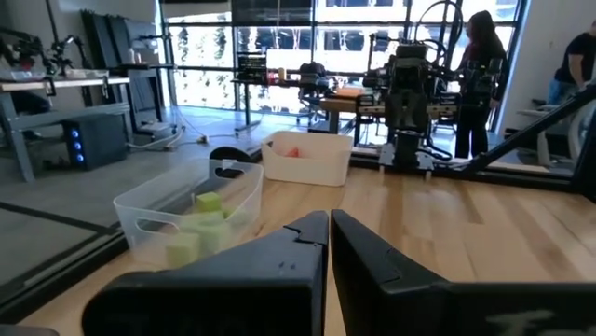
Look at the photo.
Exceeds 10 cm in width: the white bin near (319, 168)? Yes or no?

yes

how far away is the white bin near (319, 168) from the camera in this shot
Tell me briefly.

Measured from the camera, the white bin near (319, 168) is 62.8 cm away.

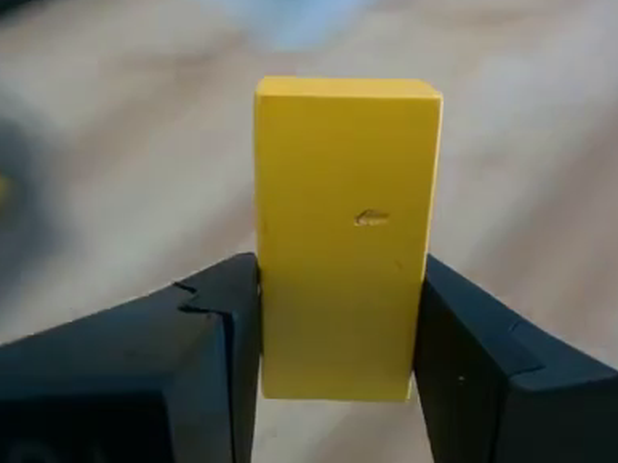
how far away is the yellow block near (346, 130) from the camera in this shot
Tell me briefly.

Measured from the camera, the yellow block near (346, 130) is 8.4 cm away.

